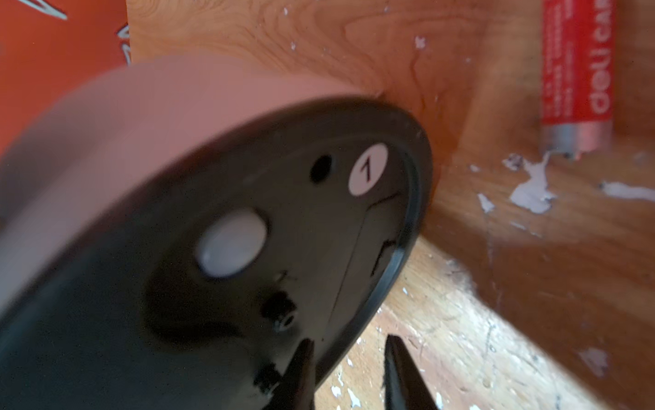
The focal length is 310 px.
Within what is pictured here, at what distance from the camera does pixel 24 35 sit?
0.45m

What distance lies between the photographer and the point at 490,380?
106 millimetres

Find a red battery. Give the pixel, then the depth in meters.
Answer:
[576, 36], 0.060 meters

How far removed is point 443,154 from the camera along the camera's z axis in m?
0.10

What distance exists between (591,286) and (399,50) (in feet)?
0.29

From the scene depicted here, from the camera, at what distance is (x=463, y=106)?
0.309ft

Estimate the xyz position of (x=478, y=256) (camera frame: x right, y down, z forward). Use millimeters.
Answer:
(50, 16, 101)

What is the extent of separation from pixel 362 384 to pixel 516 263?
10.6 cm

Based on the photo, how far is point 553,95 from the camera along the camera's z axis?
6.5 cm

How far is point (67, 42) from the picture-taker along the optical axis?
1.551 feet

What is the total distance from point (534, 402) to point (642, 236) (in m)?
0.06

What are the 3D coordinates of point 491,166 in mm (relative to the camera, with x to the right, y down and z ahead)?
(51, -11, 91)

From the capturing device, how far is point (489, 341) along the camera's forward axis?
10.4 centimetres

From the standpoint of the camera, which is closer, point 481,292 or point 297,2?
point 481,292

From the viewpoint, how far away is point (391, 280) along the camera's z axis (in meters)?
0.12

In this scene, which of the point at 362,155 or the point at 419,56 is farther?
the point at 419,56

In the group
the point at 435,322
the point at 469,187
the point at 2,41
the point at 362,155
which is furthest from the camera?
the point at 2,41

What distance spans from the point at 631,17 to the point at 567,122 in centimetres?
2.6
